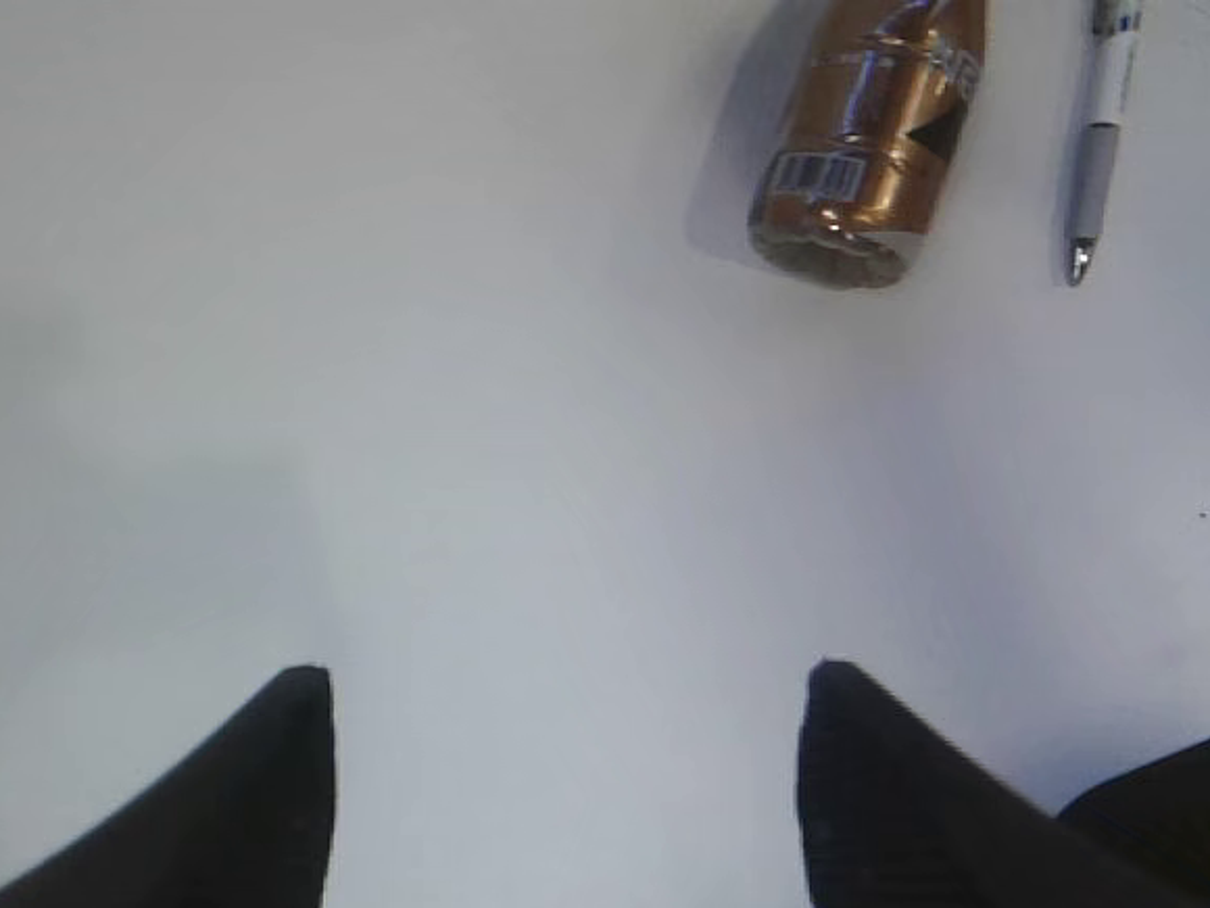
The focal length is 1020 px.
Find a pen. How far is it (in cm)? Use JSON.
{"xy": [1108, 32], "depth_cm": 35.7}
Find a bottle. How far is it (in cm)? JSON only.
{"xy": [848, 197], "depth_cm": 32.0}
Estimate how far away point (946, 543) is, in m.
0.367
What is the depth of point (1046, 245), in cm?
36.5
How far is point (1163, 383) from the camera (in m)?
0.357
